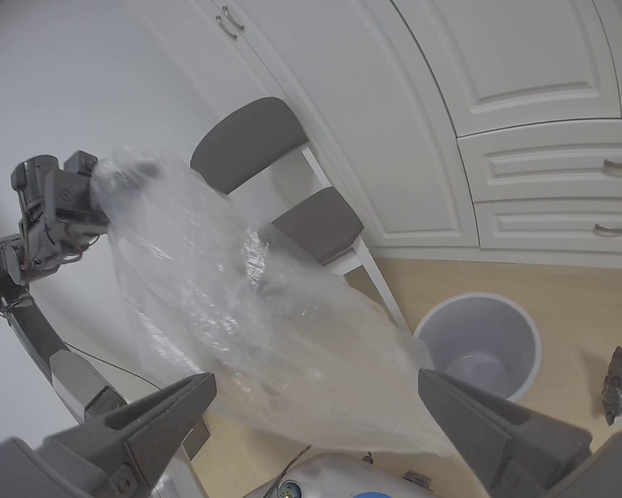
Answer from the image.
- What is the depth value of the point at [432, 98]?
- Approximately 41.3 centimeters.
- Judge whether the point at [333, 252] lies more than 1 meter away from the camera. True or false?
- false
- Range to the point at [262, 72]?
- It's about 58.7 centimeters away.
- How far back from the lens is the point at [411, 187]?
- The camera is 62.6 centimeters from the point at [411, 187].
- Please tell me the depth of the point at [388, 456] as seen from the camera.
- The depth is 39.0 centimeters.
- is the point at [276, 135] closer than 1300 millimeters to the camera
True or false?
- true
